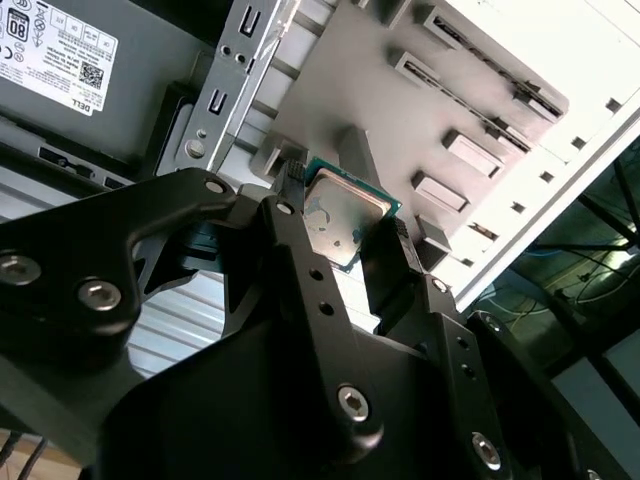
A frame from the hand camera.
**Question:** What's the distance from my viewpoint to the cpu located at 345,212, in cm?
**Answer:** Roughly 15.1 centimeters.

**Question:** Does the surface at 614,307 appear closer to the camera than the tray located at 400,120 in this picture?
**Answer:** Nope.

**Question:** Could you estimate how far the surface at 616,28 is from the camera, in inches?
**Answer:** Roughly 12.8 inches.

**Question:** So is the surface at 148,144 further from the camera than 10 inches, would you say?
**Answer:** Nope.

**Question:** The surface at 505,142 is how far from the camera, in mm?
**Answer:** Roughly 342 millimeters.

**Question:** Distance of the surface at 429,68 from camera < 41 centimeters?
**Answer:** Yep.

